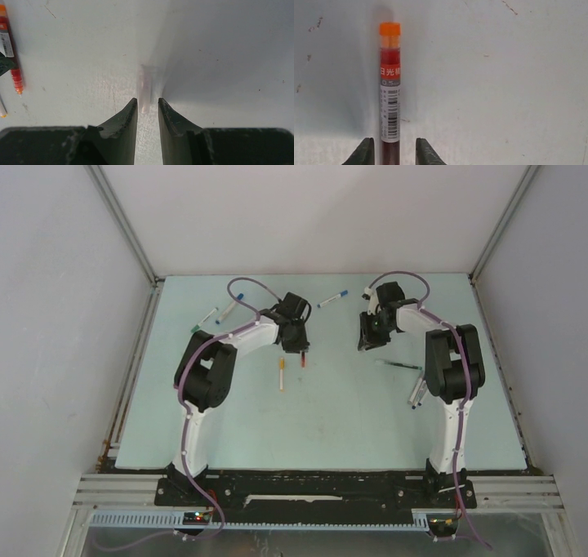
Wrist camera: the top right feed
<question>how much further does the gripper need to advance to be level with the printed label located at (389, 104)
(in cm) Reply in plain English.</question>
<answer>The fingertips would draw level with the printed label located at (389, 104) after a forward move of 1.1 cm.</answer>
